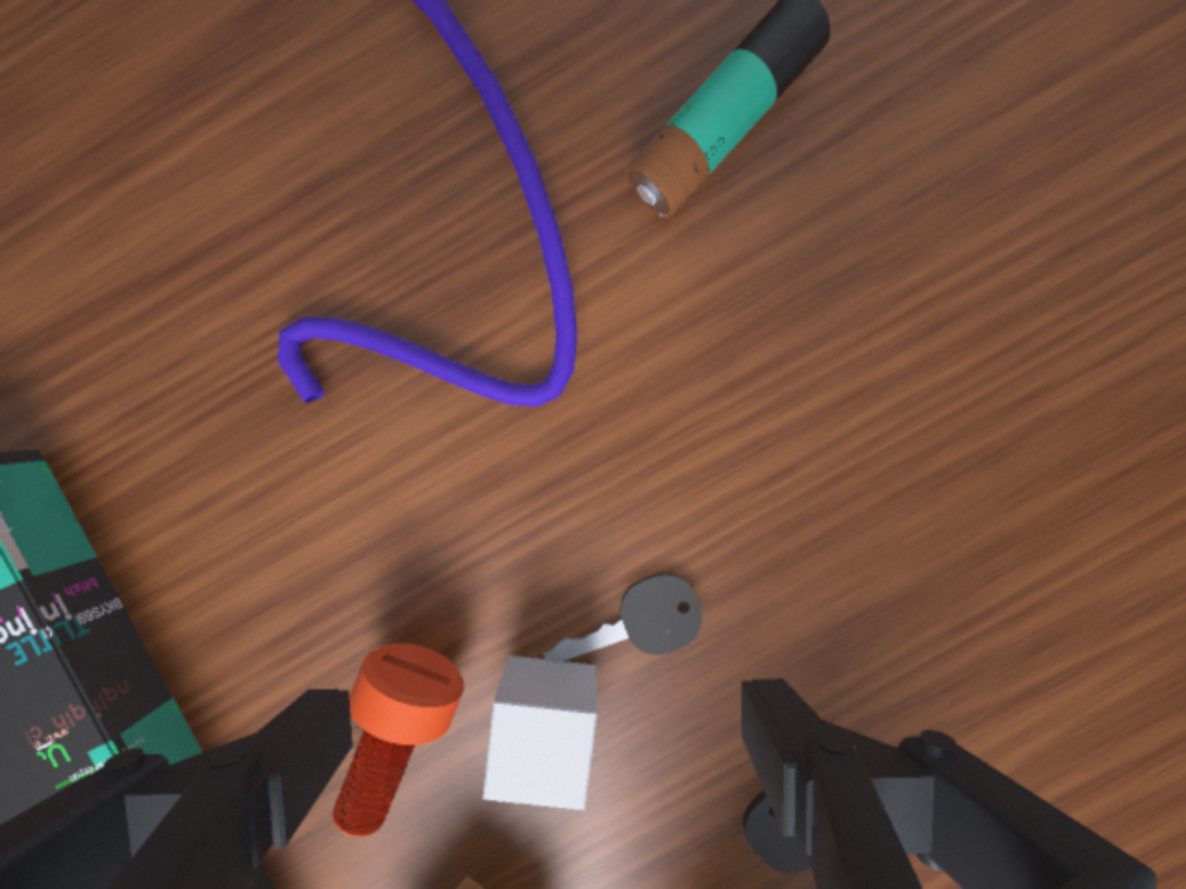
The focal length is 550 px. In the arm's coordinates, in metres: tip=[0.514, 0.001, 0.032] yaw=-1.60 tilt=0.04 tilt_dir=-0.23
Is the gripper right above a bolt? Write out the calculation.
Bolt: at (393, 710)
Going straight down, the gripper lands at: (563, 587)
Offset right in the image: about -0.044 m
Offset up in the image: about -0.022 m
Image right, in the arm's axes = (cos(yaw), sin(yaw)) = (cos(-1.60), sin(-1.60)) = (-0.029, -1.000)
Image up, in the arm's axes = (-sin(yaw), cos(yaw)) = (1.000, -0.029)
Move = offset right * image right + offset up * image up = -0.044 * (-0.029, -1.000) + (-0.022) * (1.000, -0.029) = (-0.021, 0.045) m
New position = tip + move = (0.514, 0.001) + (-0.021, 0.045) = (0.493, 0.046) m
Length of the move = sqrt((-0.021)^2 + 0.045^2) = 0.050 m
Lined up (within 0.02 m)? 0.050 >= 0.02, so no
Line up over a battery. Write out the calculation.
Battery: at (729, 104)
Going straight down, the gripper lands at: (563, 587)
Offset right in the image: about 0.049 m
Offset up in the image: about 0.138 m
Image right, in the arm's axes = (cos(yaw), sin(yaw)) = (cos(-1.60), sin(-1.60)) = (-0.029, -1.000)
Image up, in the arm's axes = (-sin(yaw), cos(yaw)) = (1.000, -0.029)
Move = offset right * image right + offset up * image up = 0.049 * (-0.029, -1.000) + 0.138 * (1.000, -0.029) = (0.137, -0.053) m
New position = tip + move = (0.514, 0.001) + (0.137, -0.053) = (0.651, -0.052) m
Length of the move = sqrt(0.137^2 + (-0.053)^2) = 0.147 m
Lined up before the move (within 0.02 m)? 0.147 >= 0.02, so no
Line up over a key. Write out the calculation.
Key: at (643, 621)
Going straight down, the gripper lands at: (563, 587)
Offset right in the image: about 0.025 m
Offset up in the image: about -0.010 m
Image right, in the arm's axes = (cos(yaw), sin(yaw)) = (cos(-1.60), sin(-1.60)) = (-0.029, -1.000)
Image up, in the arm's axes = (-sin(yaw), cos(yaw)) = (1.000, -0.029)
Move = offset right * image right + offset up * image up = 0.025 * (-0.029, -1.000) + (-0.010) * (1.000, -0.029) = (-0.011, -0.025) m
New position = tip + move = (0.514, 0.001) + (-0.011, -0.025) = (0.503, -0.024) m
Length of the move = sqrt((-0.011)^2 + (-0.025)^2) = 0.027 m
Lined up before the move (within 0.02 m)? 0.027 >= 0.02, so no
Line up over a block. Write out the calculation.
Block: at (542, 734)
Going straight down, the gripper lands at: (563, 587)
Offset right in the image: about -0.005 m
Offset up in the image: about -0.031 m
Image right, in the arm's axes = (cos(yaw), sin(yaw)) = (cos(-1.60), sin(-1.60)) = (-0.029, -1.000)
Image up, in the arm's axes = (-sin(yaw), cos(yaw)) = (1.000, -0.029)
Move = offset right * image right + offset up * image up = -0.005 * (-0.029, -1.000) + (-0.031) * (1.000, -0.029) = (-0.031, 0.006) m
New position = tip + move = (0.514, 0.001) + (-0.031, 0.006) = (0.483, 0.007) m
Length of the move = sqrt((-0.031)^2 + 0.006^2) = 0.032 m
Lined up before the move (within 0.02 m)? 0.032 >= 0.02, so no
